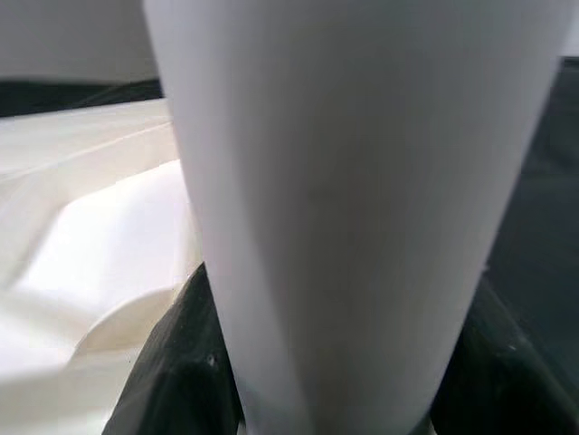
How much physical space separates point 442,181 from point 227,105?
2.9cm

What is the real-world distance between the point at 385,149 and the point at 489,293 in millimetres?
37

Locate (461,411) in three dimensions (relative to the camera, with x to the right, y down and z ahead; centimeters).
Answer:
(2.9, 3.4, 6.1)

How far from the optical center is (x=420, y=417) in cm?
6.2

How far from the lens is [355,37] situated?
0.04 m

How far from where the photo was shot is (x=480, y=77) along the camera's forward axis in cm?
4.2

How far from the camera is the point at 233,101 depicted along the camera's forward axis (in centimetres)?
4.4

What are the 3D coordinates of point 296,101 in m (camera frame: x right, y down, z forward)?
(0.001, -0.012, 0.042)

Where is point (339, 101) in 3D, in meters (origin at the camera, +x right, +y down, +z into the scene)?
(0.006, -0.012, 0.042)

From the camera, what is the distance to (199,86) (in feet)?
0.15

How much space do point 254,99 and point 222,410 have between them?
0.05 m

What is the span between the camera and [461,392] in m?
0.06

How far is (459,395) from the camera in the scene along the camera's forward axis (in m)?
0.06

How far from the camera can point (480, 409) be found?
5.9 cm

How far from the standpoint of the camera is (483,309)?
6.1cm

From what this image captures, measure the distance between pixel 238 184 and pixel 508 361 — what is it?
4.9cm
